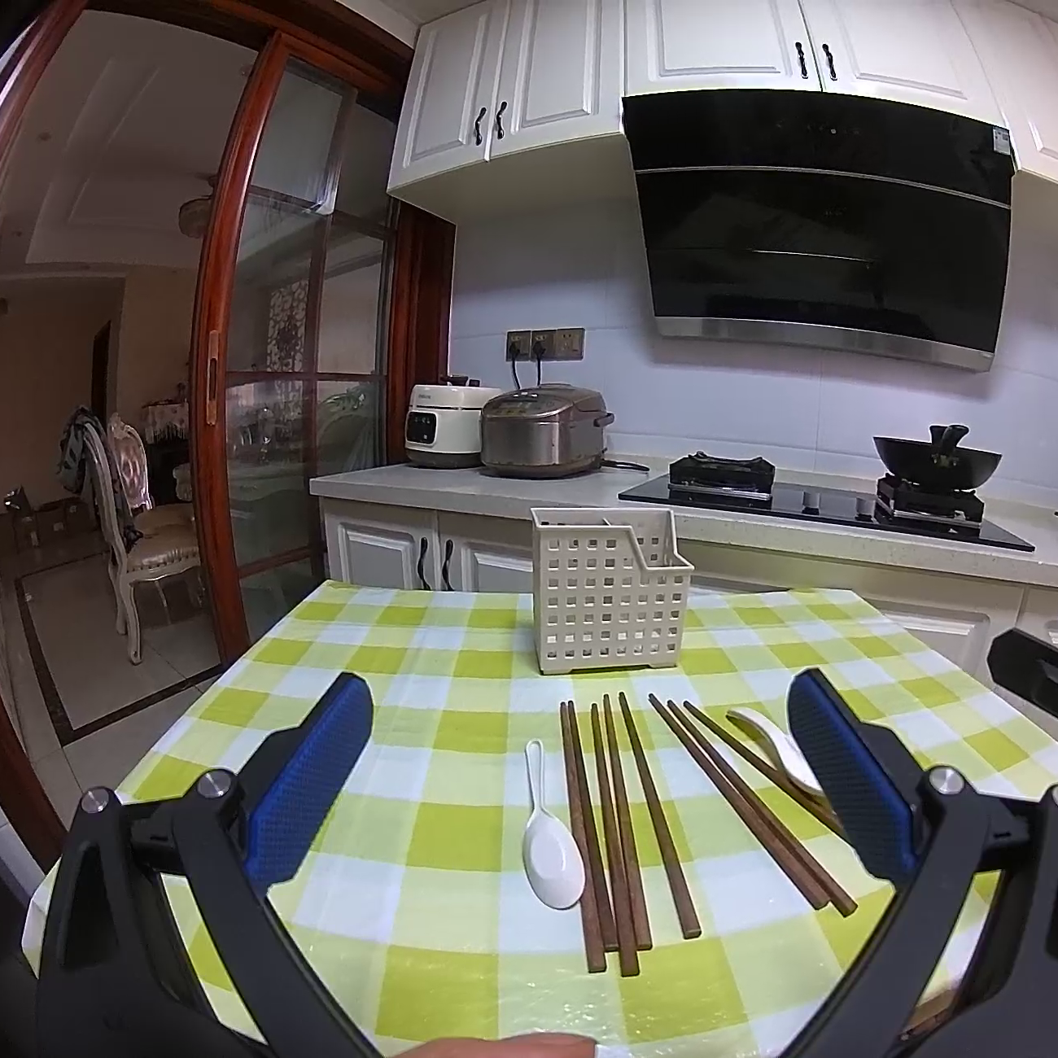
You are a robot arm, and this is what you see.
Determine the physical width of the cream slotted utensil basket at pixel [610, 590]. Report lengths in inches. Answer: The cream slotted utensil basket at pixel [610, 590]: about 5.8 inches.
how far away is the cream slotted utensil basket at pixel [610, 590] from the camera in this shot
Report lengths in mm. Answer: Estimated at 457 millimeters.
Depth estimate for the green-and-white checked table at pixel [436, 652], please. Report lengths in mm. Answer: Roughly 505 millimeters from the viewpoint.
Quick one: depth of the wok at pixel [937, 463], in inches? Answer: Somewhere near 30.3 inches.
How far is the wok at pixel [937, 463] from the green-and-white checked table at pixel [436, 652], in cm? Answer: Just about 90.4 centimeters.
